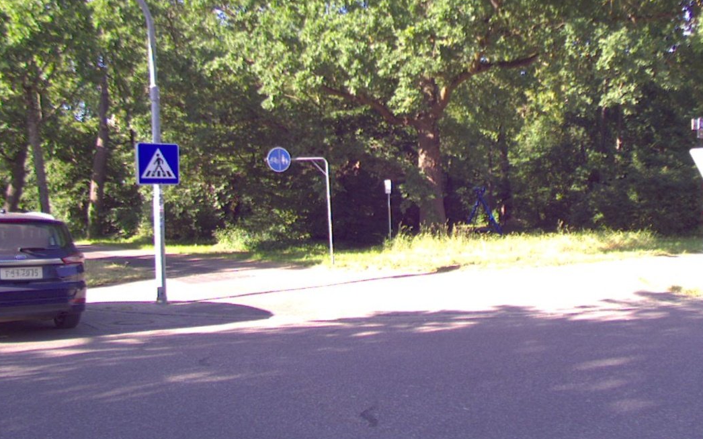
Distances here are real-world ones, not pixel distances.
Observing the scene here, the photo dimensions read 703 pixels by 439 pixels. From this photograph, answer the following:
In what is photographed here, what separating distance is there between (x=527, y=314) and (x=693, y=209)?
19.8 meters

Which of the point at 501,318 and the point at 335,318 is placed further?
the point at 335,318

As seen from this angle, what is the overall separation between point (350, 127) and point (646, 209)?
13.1 meters

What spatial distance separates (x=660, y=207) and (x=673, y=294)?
16460 millimetres

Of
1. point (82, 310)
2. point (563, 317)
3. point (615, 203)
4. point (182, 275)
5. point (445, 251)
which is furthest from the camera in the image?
point (615, 203)

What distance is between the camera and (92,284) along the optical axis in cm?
858

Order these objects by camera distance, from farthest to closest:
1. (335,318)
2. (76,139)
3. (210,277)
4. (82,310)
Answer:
(76,139) → (210,277) → (335,318) → (82,310)

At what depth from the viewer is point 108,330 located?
9767mm

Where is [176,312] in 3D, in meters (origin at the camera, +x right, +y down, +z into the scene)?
(-3.09, 1.60, 12.27)

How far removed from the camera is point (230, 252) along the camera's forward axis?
26.6 metres

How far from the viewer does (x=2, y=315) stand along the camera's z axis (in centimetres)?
790

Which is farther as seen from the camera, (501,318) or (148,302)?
(148,302)

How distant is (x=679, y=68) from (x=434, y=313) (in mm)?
14402

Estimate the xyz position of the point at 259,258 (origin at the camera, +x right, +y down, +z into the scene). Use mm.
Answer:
(-2892, 1213, 21706)

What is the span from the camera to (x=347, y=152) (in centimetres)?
2392

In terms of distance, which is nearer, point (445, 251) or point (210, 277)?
point (210, 277)

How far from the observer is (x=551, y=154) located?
39.0 metres

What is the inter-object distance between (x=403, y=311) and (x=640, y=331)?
12.8ft

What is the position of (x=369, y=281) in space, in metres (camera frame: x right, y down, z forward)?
(0.41, 1.36, 15.11)

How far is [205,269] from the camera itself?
64.8 ft

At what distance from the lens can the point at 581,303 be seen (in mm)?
11338

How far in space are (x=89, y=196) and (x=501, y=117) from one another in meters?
34.7

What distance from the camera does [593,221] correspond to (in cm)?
2894
